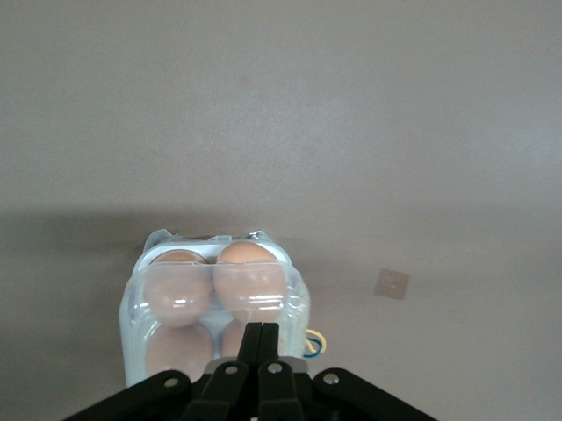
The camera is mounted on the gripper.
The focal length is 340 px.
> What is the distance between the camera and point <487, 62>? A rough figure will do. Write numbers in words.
two hundred eighty-six millimetres
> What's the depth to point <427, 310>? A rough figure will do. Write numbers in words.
two hundred ninety-nine millimetres
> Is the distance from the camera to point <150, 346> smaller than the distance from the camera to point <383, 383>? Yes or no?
yes
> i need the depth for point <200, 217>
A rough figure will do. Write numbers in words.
two hundred forty-six millimetres
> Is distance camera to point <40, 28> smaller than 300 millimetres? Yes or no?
yes
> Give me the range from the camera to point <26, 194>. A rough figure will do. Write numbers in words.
two hundred nineteen millimetres
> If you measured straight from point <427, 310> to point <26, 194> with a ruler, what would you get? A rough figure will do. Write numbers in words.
three hundred twenty millimetres
